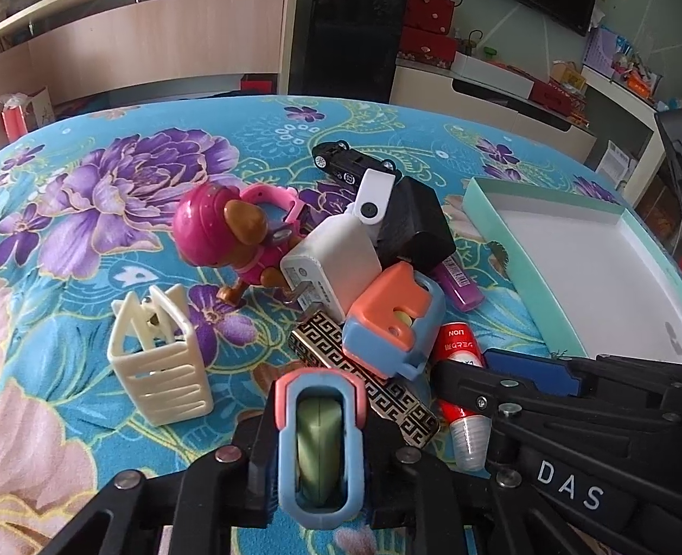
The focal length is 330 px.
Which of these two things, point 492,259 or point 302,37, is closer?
point 492,259

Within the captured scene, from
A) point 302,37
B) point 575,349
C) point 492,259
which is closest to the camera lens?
point 575,349

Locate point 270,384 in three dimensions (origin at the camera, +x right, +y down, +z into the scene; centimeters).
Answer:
(-3.1, 4.8, 14.2)

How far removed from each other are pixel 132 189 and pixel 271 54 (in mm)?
1248

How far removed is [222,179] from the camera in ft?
0.804

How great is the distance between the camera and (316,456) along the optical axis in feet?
0.221

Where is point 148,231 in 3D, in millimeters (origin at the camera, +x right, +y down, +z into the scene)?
(-127, -33, 194)

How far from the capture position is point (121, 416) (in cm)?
11.3

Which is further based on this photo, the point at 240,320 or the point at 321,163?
the point at 321,163

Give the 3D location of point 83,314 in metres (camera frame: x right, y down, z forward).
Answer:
(-0.140, 0.018, 0.142)

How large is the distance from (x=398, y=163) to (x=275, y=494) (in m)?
0.297

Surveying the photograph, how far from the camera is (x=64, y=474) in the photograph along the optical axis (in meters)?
0.087

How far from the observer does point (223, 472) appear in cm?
6.4

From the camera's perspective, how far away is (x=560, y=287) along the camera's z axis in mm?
222

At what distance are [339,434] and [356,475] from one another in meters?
0.011

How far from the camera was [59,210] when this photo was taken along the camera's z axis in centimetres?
19.6

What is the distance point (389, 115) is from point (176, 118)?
0.255 m

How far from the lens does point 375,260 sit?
173 millimetres

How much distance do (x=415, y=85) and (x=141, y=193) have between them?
128.6cm

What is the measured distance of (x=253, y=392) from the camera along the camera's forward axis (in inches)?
5.33

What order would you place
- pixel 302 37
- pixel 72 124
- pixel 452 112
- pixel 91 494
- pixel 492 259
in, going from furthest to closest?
pixel 452 112, pixel 302 37, pixel 72 124, pixel 492 259, pixel 91 494

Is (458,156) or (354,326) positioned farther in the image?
(458,156)

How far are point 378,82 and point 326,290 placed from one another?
126.3cm
